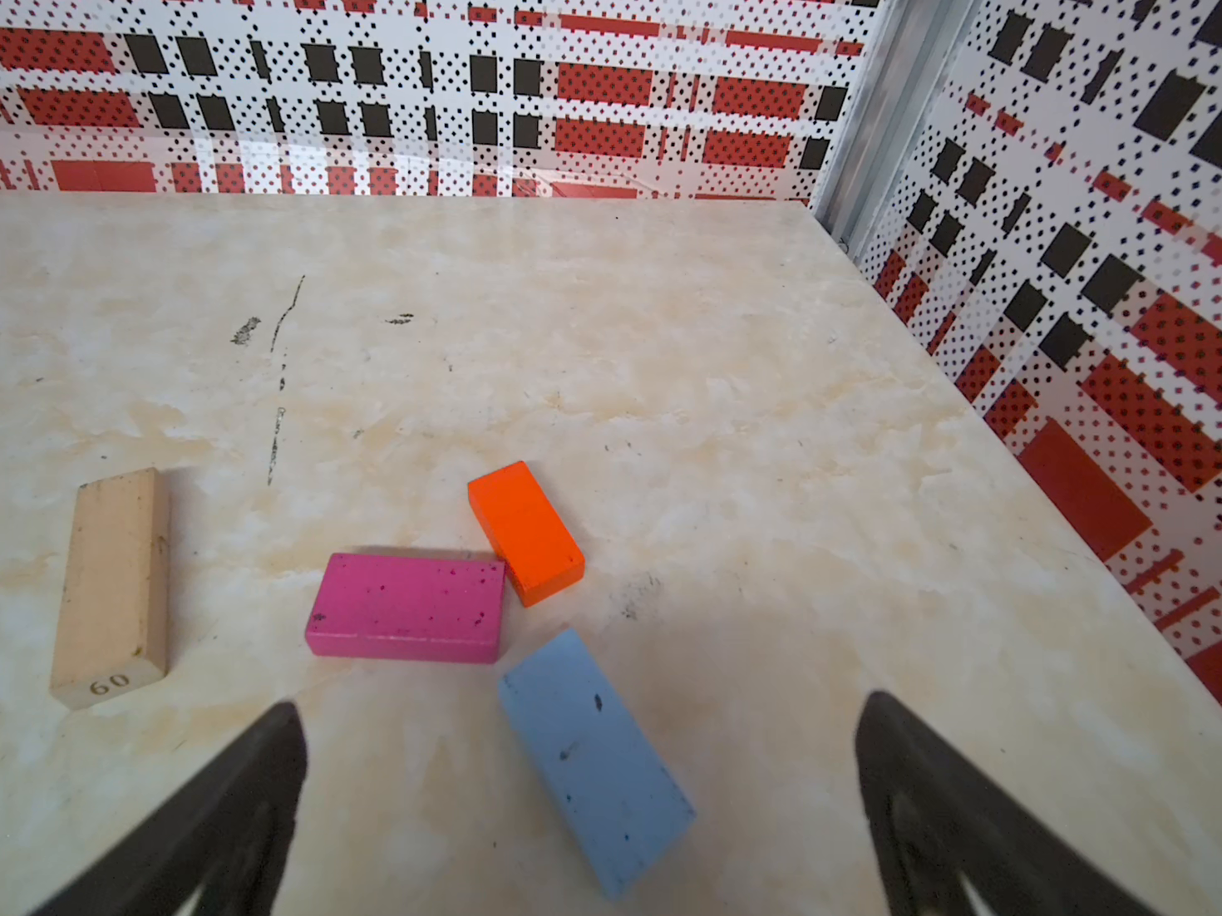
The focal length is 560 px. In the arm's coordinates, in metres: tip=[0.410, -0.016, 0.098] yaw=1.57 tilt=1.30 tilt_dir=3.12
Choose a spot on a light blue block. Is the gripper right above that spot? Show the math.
Light blue block: at (595, 760)
Spot straight below the gripper: (543, 867)
Gap right in the picture ≈ 0.013 m
Gap up in the picture ≈ 0.021 m
Picture right, in the arm's axes = (cos(yaw), sin(yaw)) = (cos(1.57), sin(1.57)) = (0.001, 1.000)
Picture up, in the arm's axes = (-sin(yaw), cos(yaw)) = (-1.000, 0.001)
Move = gap right * picture right + gap up * picture up = 0.013 * (0.001, 1.000) + 0.021 * (-1.000, 0.001) = (-0.021, 0.013) m
Goal = tip + move = (0.410, -0.016) + (-0.021, 0.013) = (0.389, -0.003) m
Length of the move = sqrt((-0.021)^2 + 0.013^2) = 0.025 m
Lined up (within 0.02 m)? 0.025 >= 0.02, so no
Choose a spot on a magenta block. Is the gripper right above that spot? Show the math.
Magenta block: at (406, 606)
Spot straight below the gripper: (543, 867)
Gap right in the picture ≈ -0.049 m
Gap up in the picture ≈ 0.061 m
Picture right, in the arm's axes = (cos(yaw), sin(yaw)) = (cos(1.57), sin(1.57)) = (0.001, 1.000)
Picture up, in the arm's axes = (-sin(yaw), cos(yaw)) = (-1.000, 0.001)
Move = gap right * picture right + gap up * picture up = -0.049 * (0.001, 1.000) + 0.061 * (-1.000, 0.001) = (-0.061, -0.049) m
Goal = tip + move = (0.410, -0.016) + (-0.061, -0.049) = (0.349, -0.065) m
Length of the move = sqrt((-0.061)^2 + (-0.049)^2) = 0.078 m
Lined up (within 0.02 m)? 0.078 >= 0.02, so no
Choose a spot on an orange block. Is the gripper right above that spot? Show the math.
Orange block: at (524, 531)
Spot straight below the gripper: (543, 867)
Gap right in the picture ≈ -0.012 m
Gap up in the picture ≈ 0.092 m
Picture right, in the arm's axes = (cos(yaw), sin(yaw)) = (cos(1.57), sin(1.57)) = (0.001, 1.000)
Picture up, in the arm's axes = (-sin(yaw), cos(yaw)) = (-1.000, 0.001)
Move = gap right * picture right + gap up * picture up = -0.012 * (0.001, 1.000) + 0.092 * (-1.000, 0.001) = (-0.092, -0.012) m
Goal = tip + move = (0.410, -0.016) + (-0.092, -0.012) = (0.318, -0.028) m
Length of the move = sqrt((-0.092)^2 + (-0.012)^2) = 0.093 m
Lined up (within 0.02 m)? 0.093 >= 0.02, so no
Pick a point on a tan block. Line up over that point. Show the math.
Tan block: at (113, 588)
Spot straight below the gripper: (543, 867)
Gap right in the picture ≈ -0.142 m
Gap up in the picture ≈ 0.061 m
Picture right, in the arm's axes = (cos(yaw), sin(yaw)) = (cos(1.57), sin(1.57)) = (0.001, 1.000)
Picture up, in the arm's axes = (-sin(yaw), cos(yaw)) = (-1.000, 0.001)
Move = gap right * picture right + gap up * picture up = -0.142 * (0.001, 1.000) + 0.061 * (-1.000, 0.001) = (-0.061, -0.142) m
Goal = tip + move = (0.410, -0.016) + (-0.061, -0.142) = (0.349, -0.158) m
Length of the move = sqrt((-0.061)^2 + (-0.142)^2) = 0.155 m
Lined up before the move (within 0.02 m)? 0.155 >= 0.02, so no
